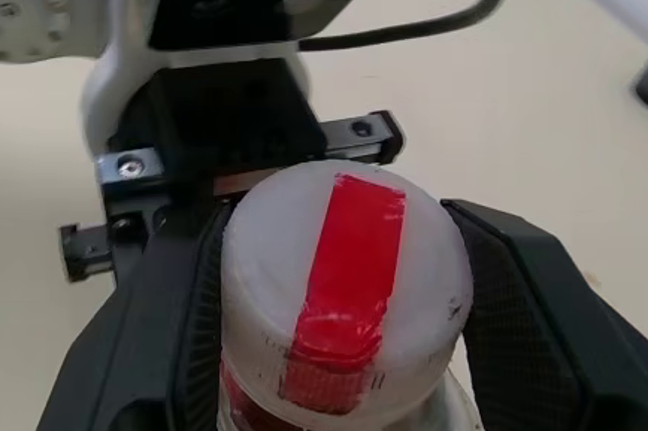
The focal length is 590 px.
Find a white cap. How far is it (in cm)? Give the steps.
Position in the image: (353, 387)
Endpoints: (223, 297), (471, 297)
Size in pixels = 471 - 223 = 248 px
Real size: about 3.6 cm
Depth = focal length * real size / size in pixels = 590 * 3.6 / 248 = 8.6 cm
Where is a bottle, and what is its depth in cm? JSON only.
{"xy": [347, 419], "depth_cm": 8.3}
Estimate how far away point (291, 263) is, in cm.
8.5
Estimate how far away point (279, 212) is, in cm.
9.1
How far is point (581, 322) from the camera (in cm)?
6.6
